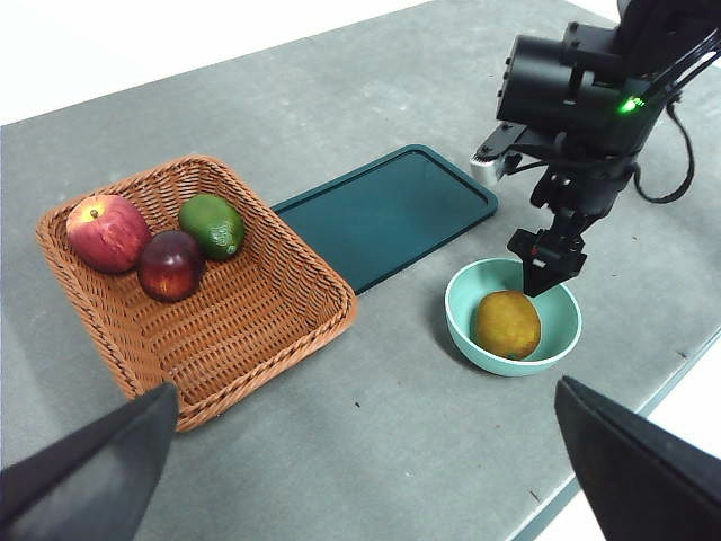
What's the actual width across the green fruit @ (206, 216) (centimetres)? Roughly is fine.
I'd say 5 cm.

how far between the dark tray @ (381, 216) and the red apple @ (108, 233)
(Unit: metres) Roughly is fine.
They're about 0.29 m apart.

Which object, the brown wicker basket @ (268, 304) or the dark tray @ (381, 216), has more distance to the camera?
I think the dark tray.

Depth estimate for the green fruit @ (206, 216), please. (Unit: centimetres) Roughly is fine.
51 cm or so.

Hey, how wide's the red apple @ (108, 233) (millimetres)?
76 mm, roughly.

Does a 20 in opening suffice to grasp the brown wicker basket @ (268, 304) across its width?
yep

